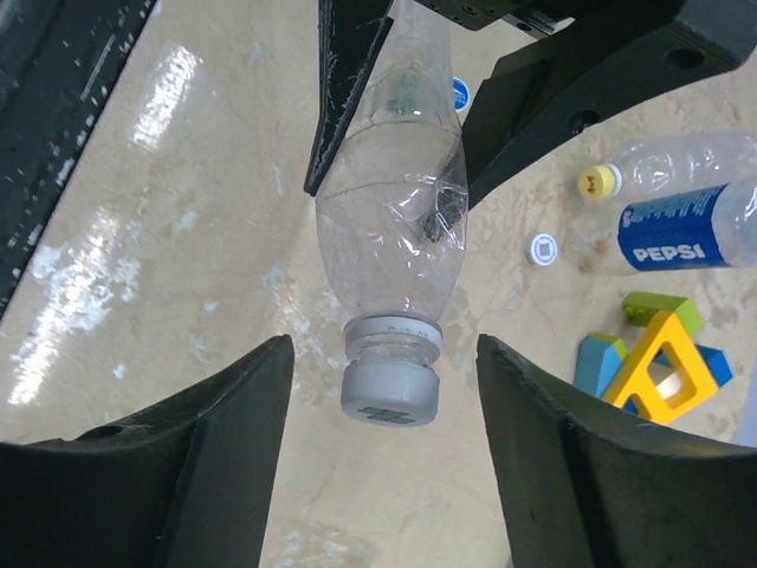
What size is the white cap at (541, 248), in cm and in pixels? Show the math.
Real size: about 2.9 cm
Edge pixels: (541, 233), (541, 265)
Size in the image = 265 - 233 = 32 px
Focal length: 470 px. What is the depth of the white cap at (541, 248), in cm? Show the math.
Depth = focal length * real size / size in the image = 470 * 2.9 / 32 = 42.6 cm
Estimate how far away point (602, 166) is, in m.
0.404
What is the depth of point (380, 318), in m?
0.139
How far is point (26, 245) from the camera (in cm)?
27.9
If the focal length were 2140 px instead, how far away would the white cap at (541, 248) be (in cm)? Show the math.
Depth = focal length * real size / size in the image = 2140 * 2.9 / 32 = 193.9 cm
